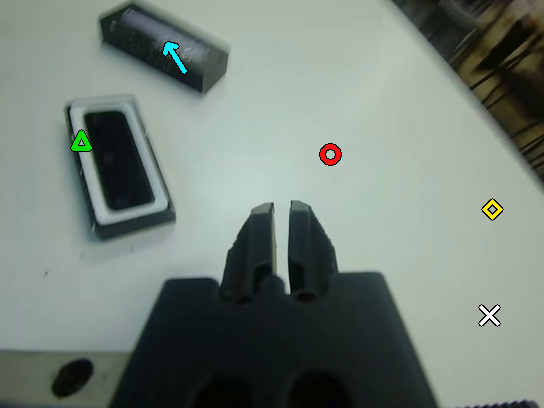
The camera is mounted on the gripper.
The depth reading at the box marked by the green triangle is 0.174 m.
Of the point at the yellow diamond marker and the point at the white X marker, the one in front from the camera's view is the point at the white X marker.
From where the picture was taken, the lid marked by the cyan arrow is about 0.237 m away.
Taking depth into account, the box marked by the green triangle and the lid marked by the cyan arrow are 0.130 m apart.
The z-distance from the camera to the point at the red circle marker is 0.280 m.
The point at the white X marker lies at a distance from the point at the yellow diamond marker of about 0.152 m.
